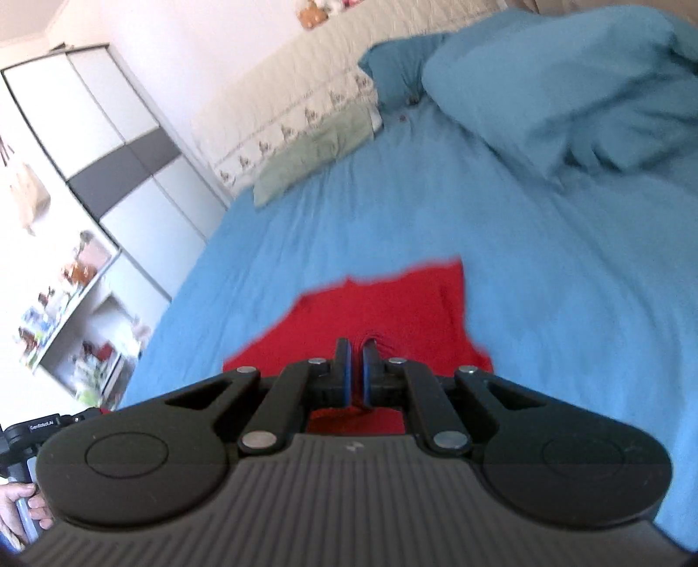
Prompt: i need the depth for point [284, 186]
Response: Point [284, 186] is at a depth of 1266 mm.

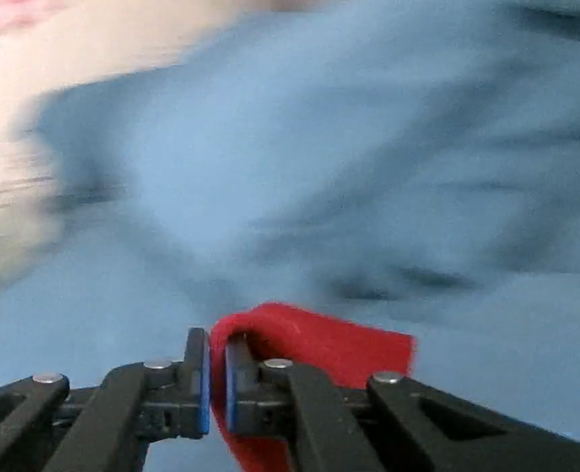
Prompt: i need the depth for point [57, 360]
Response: Point [57, 360] is at a depth of 532 mm.

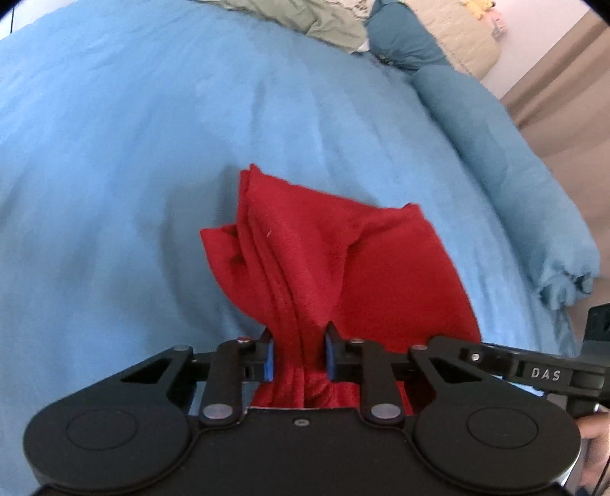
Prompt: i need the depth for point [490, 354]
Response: Point [490, 354] is at a depth of 163 mm.

